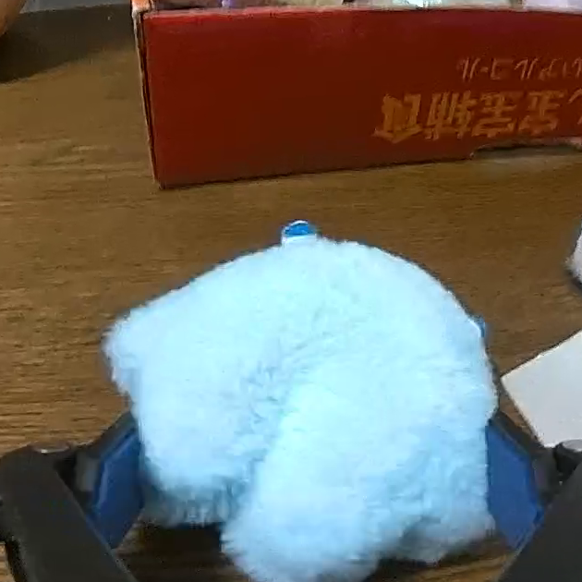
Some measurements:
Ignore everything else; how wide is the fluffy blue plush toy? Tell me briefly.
7.3 centimeters
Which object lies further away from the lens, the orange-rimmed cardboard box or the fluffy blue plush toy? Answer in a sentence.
That's the orange-rimmed cardboard box.
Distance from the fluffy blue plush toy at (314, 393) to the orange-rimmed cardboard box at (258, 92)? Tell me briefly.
Roughly 14.3 centimeters.
